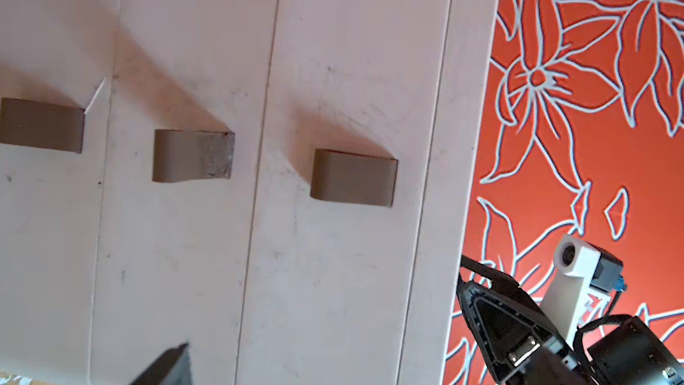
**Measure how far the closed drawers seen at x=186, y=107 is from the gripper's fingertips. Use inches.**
Around 5.3 inches.

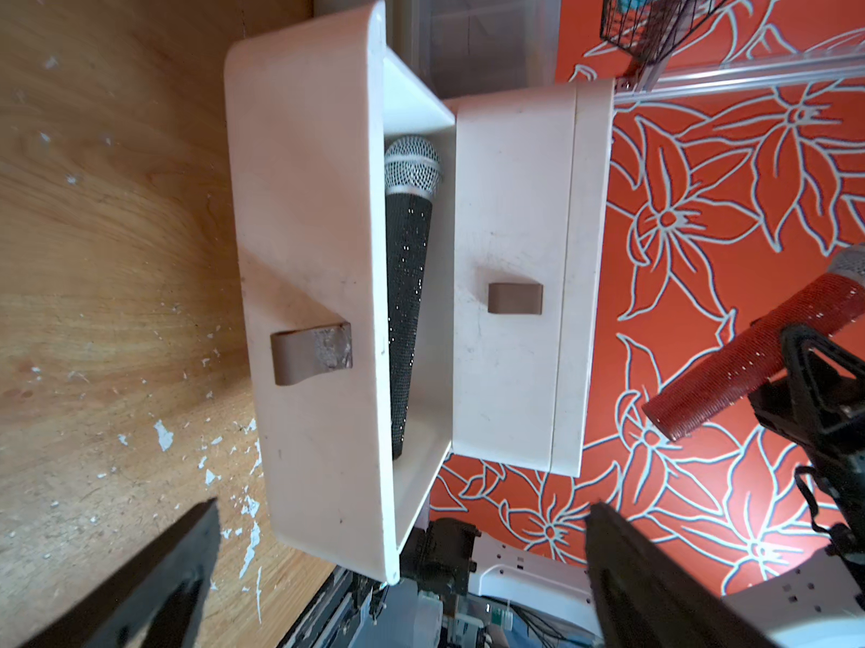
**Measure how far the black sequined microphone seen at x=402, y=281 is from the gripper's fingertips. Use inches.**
Around 7.6 inches.

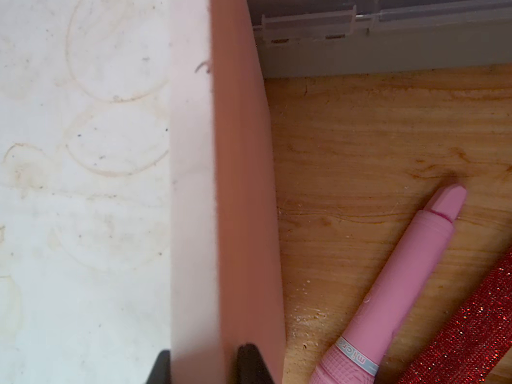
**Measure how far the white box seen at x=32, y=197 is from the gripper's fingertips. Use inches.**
Around 3.9 inches.

